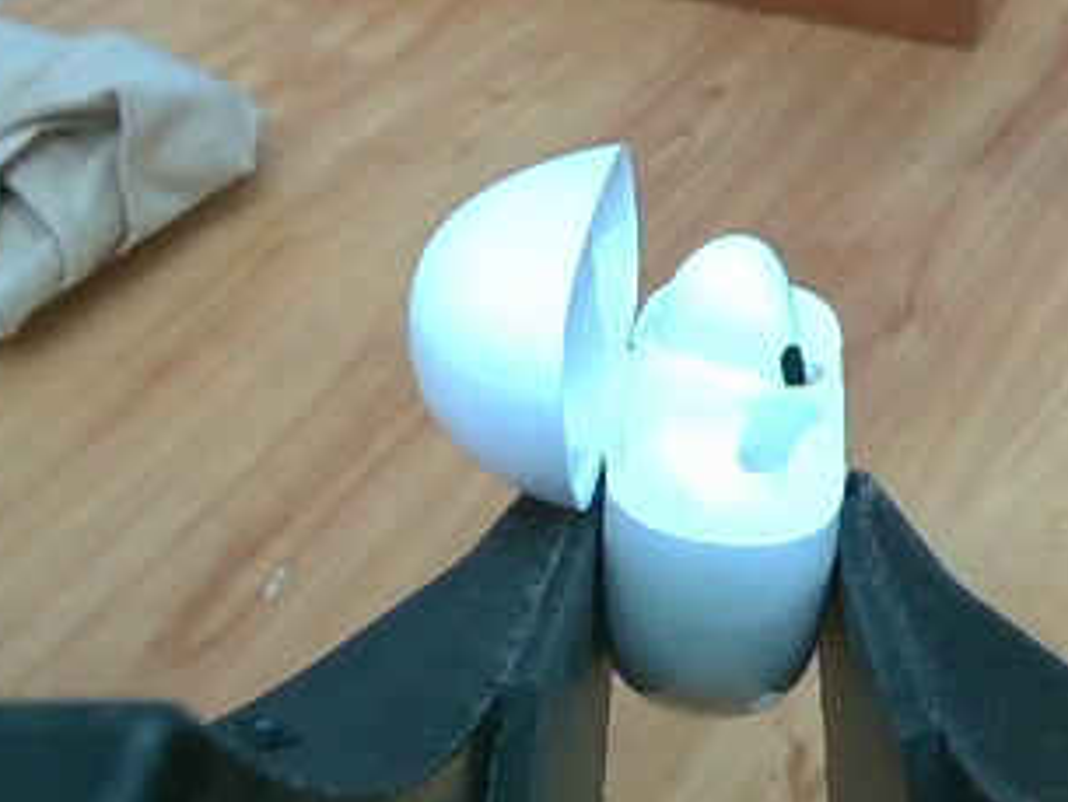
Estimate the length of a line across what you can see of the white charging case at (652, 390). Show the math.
Physical size ≈ 4.6 cm
Edges: (503, 184), (818, 618)
Size in the image = √((818 - 503)² + (618 - 184)²) = 536 px
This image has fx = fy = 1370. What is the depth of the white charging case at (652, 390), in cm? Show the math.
Depth = focal length × physical size / size in the image = 1370 × 4.6 / 536 = 11.8 cm
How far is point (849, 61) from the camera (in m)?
0.544
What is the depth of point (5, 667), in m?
0.344
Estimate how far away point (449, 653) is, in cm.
9.0
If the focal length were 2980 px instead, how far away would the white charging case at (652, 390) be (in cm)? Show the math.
Depth = focal length × physical size / size in the image = 2980 × 4.6 / 536 = 25.6 cm
